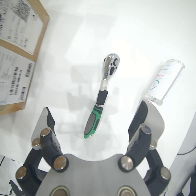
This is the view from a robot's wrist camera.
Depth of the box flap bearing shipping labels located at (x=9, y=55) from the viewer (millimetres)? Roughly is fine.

142

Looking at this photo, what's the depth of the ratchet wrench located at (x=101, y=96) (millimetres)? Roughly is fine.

204

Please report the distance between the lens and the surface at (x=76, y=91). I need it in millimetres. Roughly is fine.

225

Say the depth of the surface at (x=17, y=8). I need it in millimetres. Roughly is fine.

118

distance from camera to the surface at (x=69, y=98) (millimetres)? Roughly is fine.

227

